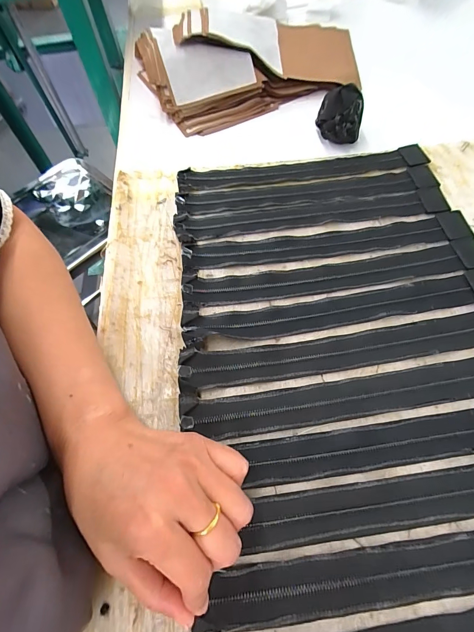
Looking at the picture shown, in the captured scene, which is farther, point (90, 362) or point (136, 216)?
point (136, 216)

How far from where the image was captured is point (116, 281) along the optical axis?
0.33 metres

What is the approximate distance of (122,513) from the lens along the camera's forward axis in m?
0.17

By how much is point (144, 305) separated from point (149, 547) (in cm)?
20.1

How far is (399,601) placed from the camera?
0.21 m

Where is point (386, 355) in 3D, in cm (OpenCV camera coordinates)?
(12.7, 3.3, 28.6)

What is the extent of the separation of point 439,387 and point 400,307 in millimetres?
76

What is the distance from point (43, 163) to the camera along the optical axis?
1.21 m

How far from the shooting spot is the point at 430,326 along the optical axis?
11.69 inches

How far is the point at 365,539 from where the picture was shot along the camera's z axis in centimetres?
22.2

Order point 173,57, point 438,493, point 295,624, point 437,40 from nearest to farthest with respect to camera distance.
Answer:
point 295,624 → point 438,493 → point 173,57 → point 437,40

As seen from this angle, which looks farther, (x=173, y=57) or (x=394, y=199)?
(x=173, y=57)

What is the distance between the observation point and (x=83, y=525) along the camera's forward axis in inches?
7.45

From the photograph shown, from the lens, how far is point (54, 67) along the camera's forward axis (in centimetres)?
92.9

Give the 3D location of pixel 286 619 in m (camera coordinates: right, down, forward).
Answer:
(0.030, 0.183, 0.202)

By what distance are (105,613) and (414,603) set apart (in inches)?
7.47

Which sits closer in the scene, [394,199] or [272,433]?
[272,433]

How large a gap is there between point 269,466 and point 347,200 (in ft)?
0.96

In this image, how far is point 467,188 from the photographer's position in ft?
1.23

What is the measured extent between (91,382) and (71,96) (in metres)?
1.14

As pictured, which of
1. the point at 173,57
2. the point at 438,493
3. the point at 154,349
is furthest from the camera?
the point at 173,57

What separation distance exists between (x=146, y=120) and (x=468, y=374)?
2.146 feet

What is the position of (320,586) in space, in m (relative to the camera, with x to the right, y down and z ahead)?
(0.052, 0.169, 0.210)
